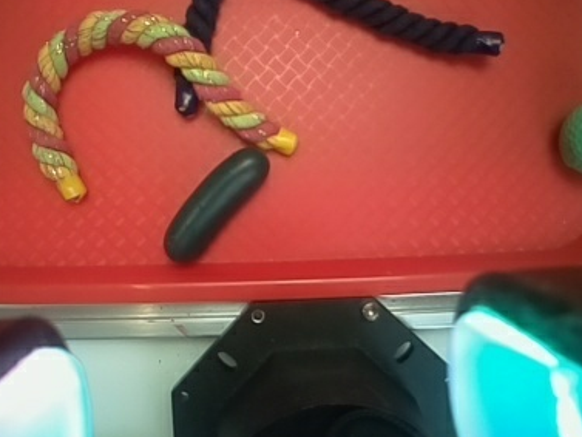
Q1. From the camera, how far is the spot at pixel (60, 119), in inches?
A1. Roughly 11.0 inches from the viewpoint.

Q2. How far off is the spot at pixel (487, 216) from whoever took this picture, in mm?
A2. About 295 millimeters from the camera.

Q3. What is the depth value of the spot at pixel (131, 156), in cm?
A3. Maybe 28.2 centimeters.

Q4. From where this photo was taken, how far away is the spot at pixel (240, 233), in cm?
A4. 28.7 centimeters or so.

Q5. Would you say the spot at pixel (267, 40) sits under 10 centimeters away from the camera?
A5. No

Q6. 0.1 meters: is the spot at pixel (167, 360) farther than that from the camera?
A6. Yes

